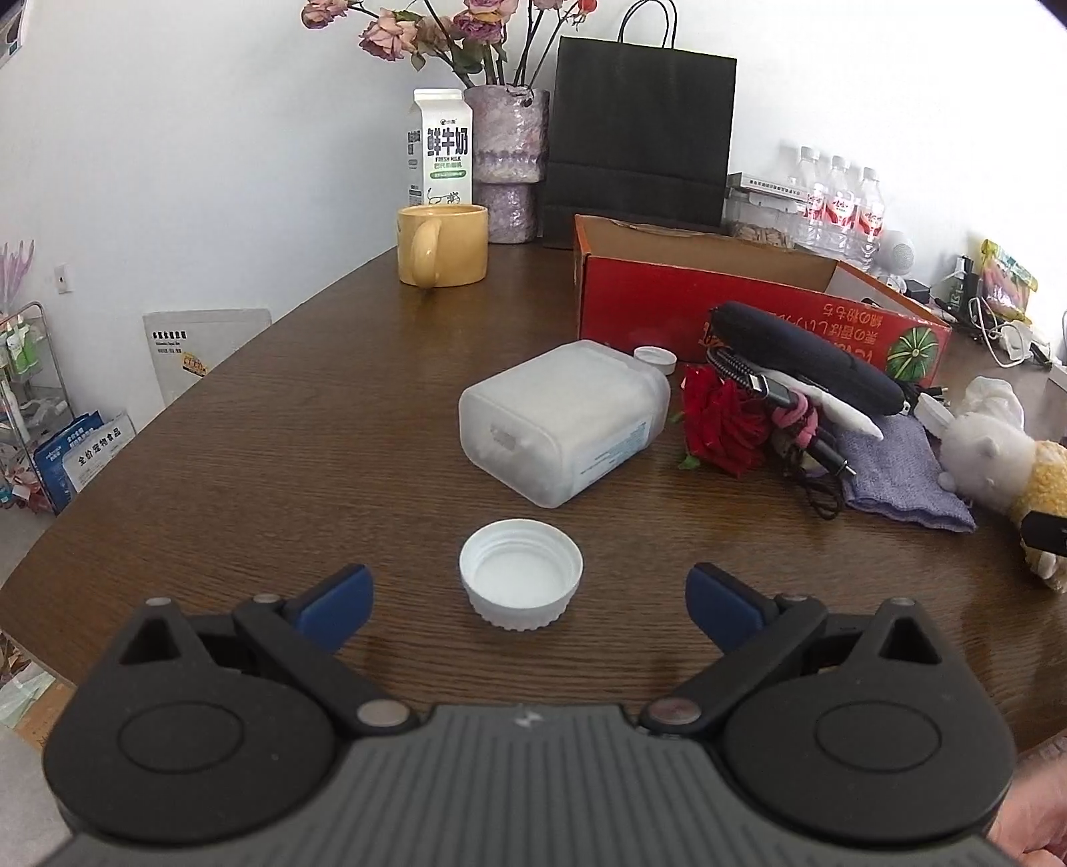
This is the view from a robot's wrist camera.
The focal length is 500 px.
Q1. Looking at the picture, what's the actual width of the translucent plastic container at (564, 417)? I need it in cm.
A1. It's about 6.4 cm across.

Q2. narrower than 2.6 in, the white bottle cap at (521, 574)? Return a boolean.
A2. True

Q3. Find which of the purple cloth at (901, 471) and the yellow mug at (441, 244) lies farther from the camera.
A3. The yellow mug is farther.

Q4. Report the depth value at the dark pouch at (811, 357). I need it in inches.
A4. That's 8.9 in.

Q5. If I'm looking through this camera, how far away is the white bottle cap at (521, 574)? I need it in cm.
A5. Depth: 16.4 cm.

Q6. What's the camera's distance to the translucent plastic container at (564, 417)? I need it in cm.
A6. The translucent plastic container at (564, 417) sits about 20.2 cm away.

